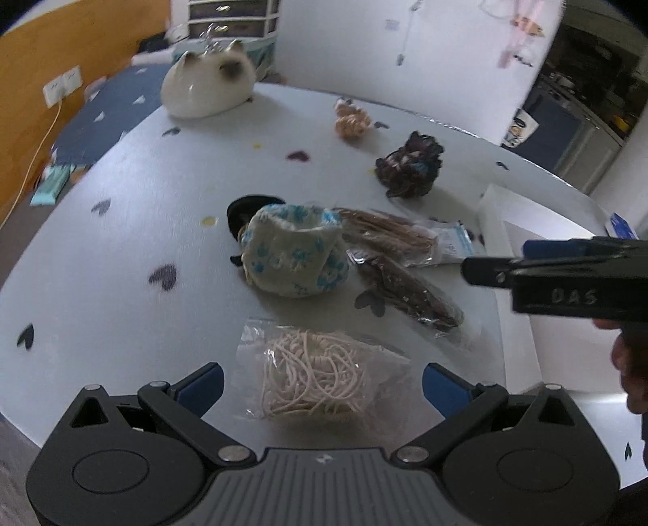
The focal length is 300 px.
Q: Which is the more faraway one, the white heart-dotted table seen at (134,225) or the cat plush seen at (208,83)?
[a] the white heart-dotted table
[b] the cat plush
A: [b] the cat plush
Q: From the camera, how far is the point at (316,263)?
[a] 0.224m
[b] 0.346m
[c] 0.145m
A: [a] 0.224m
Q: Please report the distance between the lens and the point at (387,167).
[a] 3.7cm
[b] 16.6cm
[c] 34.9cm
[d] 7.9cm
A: [c] 34.9cm
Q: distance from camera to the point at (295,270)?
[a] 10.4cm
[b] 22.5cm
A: [b] 22.5cm
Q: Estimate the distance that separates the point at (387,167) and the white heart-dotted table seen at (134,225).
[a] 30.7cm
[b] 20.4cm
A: [a] 30.7cm
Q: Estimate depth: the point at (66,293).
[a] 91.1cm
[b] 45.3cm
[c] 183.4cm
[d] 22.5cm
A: [d] 22.5cm
